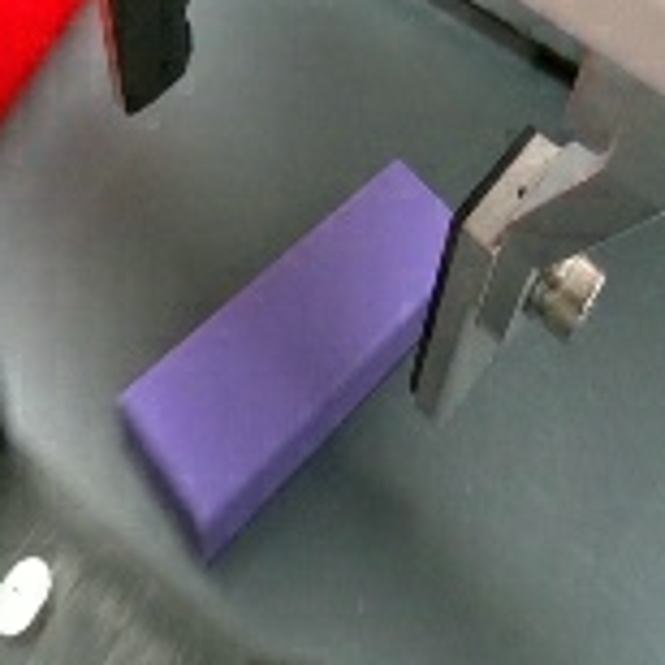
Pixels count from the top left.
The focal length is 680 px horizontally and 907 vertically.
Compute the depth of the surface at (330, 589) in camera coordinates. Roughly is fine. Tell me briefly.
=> Looks like 16 centimetres.
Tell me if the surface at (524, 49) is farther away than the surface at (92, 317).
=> yes
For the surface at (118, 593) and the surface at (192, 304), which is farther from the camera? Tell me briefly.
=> The more distant is the surface at (192, 304).
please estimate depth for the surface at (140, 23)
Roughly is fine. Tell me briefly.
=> Close to 17 centimetres.
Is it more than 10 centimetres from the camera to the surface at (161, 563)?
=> yes
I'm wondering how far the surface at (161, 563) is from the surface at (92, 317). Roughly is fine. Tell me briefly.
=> About 6 centimetres.
